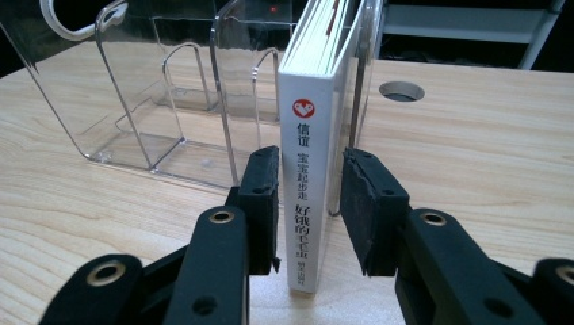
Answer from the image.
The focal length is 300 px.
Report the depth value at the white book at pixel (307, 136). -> 8.7 cm.
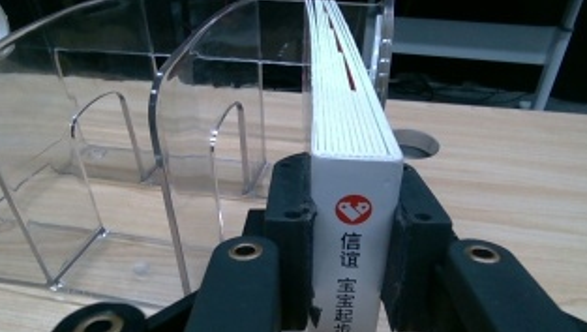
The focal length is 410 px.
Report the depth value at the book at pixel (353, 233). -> 8.1 cm.
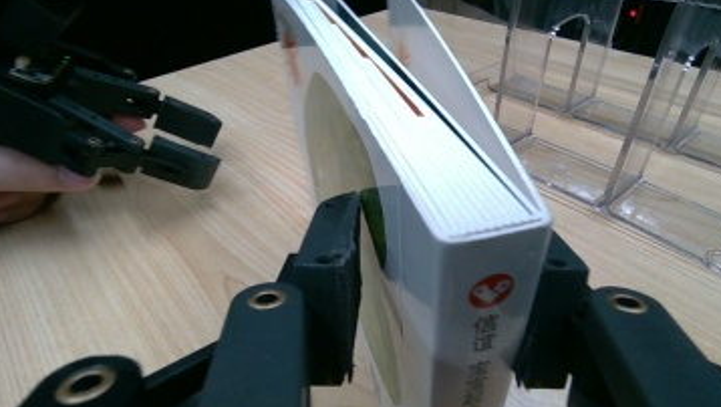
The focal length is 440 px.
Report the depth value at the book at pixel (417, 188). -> 6.8 cm.
